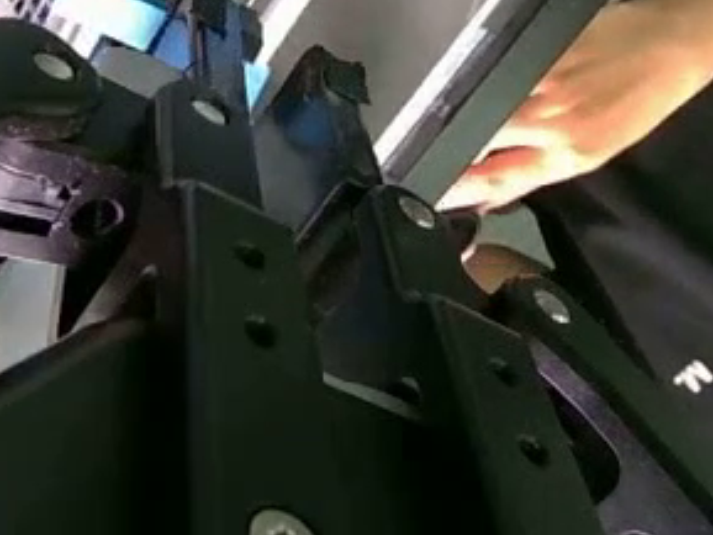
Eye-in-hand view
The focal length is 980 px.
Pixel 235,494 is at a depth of 0.07 m.
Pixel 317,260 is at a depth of 0.13 m.
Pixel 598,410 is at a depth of 0.11 m.
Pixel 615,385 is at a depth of 0.12 m.
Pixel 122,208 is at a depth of 0.11 m.
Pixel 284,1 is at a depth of 0.22 m.
